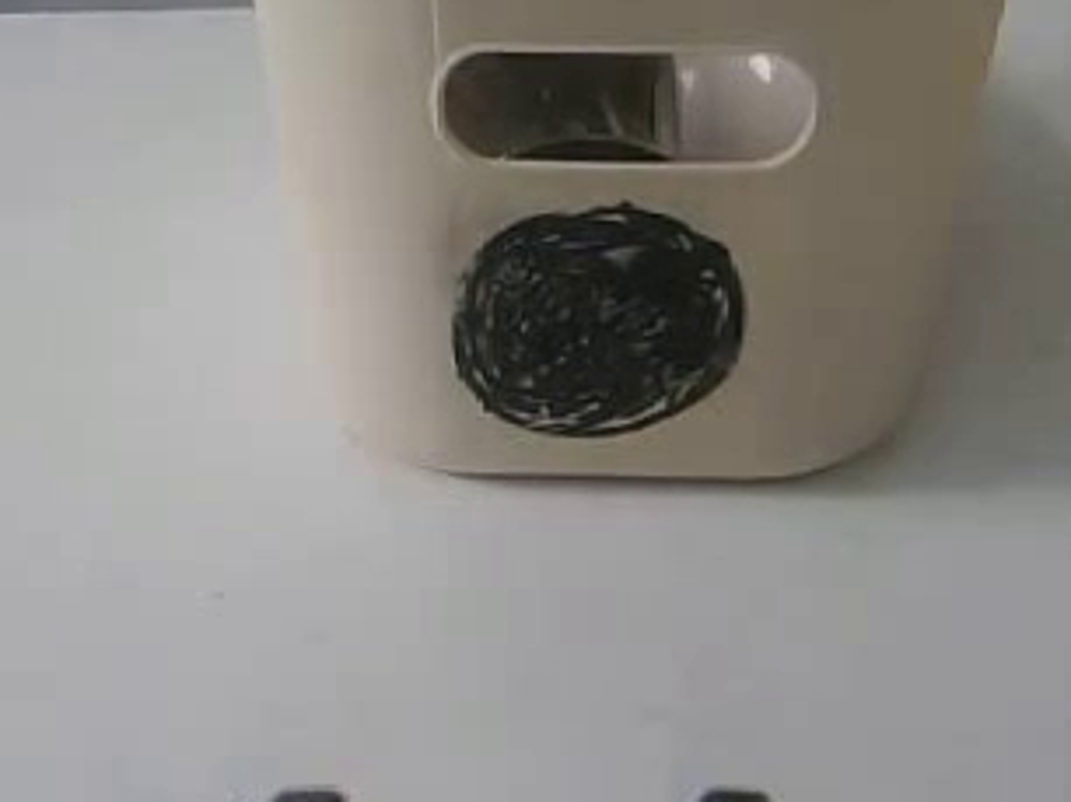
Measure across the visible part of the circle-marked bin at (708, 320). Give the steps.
True span: about 14.8 cm
Opposite edges: (271, 85), (981, 85)
Span in pixels = 981 - 271 = 710 px
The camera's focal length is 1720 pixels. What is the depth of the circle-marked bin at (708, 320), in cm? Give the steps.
Distance = focal length * true span / span in pixels = 1720 * 14.8 / 710 = 35.9 cm
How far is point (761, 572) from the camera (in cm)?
39.9
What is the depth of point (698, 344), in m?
0.383
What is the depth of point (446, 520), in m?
0.417
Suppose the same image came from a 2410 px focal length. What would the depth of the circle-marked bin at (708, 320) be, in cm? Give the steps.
Distance = focal length * true span / span in pixels = 2410 * 14.8 / 710 = 50.2 cm
